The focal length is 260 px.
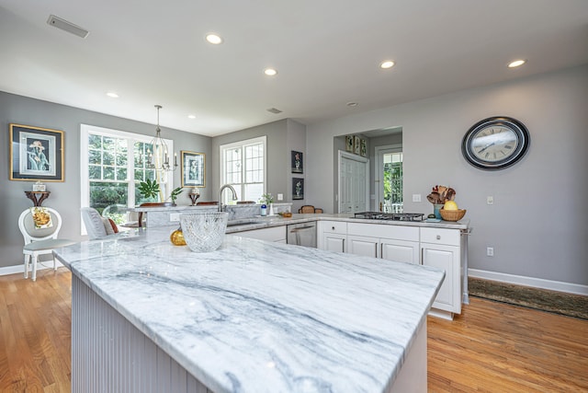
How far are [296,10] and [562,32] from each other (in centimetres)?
244

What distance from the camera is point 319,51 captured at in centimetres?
263

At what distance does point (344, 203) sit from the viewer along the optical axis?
17.1 ft

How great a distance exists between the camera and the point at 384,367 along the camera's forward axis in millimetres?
386

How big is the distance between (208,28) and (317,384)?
2.68 metres

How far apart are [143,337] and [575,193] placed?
431 cm

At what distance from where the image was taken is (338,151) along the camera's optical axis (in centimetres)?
506

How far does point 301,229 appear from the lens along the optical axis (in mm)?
3002

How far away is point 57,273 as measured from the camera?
3.78 metres

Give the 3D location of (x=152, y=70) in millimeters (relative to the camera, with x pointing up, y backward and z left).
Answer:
(1444, -2988, 1629)

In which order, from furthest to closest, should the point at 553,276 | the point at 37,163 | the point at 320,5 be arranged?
the point at 37,163, the point at 553,276, the point at 320,5

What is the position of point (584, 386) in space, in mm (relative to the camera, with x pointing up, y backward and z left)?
(-1125, -1548, -1728)

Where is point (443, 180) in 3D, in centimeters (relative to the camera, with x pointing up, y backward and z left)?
(23, -380, -218)

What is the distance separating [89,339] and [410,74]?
3.64 m

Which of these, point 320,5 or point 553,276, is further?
point 553,276

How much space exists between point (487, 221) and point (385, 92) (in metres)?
2.23

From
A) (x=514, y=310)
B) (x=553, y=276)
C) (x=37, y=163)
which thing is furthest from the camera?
(x=37, y=163)

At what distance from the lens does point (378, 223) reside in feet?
8.87

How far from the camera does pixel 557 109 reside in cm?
308

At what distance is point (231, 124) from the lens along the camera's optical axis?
5.26 m

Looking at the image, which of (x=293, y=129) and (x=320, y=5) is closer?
(x=320, y=5)

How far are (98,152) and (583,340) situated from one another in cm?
656

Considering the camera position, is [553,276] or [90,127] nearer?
[553,276]
